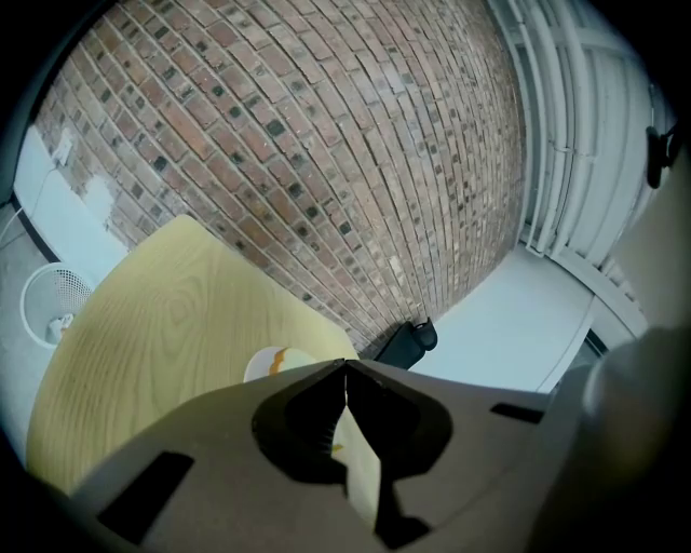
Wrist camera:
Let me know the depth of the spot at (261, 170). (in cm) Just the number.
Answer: 38.6
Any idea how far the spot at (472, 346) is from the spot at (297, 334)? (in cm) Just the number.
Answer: 156.9
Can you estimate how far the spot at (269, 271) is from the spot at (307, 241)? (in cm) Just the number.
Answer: 18.1
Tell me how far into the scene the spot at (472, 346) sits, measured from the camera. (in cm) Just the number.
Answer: 117.1
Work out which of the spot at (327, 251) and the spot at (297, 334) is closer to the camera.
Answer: spot at (297, 334)
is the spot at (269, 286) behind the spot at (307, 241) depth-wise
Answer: No
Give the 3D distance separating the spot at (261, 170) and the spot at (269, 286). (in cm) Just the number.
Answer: 33.4
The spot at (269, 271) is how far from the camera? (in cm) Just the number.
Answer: 57.2
